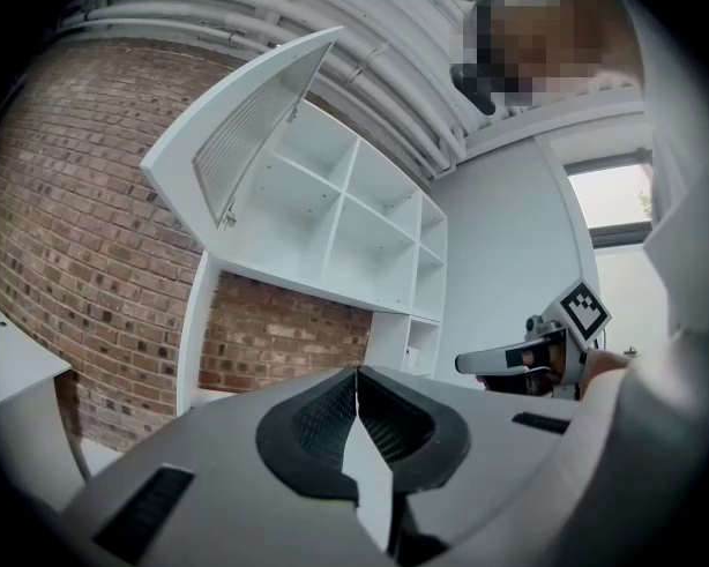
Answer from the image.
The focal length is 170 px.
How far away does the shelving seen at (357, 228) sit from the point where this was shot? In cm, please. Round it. 73 cm.
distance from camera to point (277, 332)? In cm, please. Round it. 68 cm.
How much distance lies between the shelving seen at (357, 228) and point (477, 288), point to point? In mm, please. 878 mm.
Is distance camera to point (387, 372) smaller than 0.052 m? No.
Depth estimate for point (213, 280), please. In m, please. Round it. 0.44 m.
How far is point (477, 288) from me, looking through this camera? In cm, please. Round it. 100 cm.
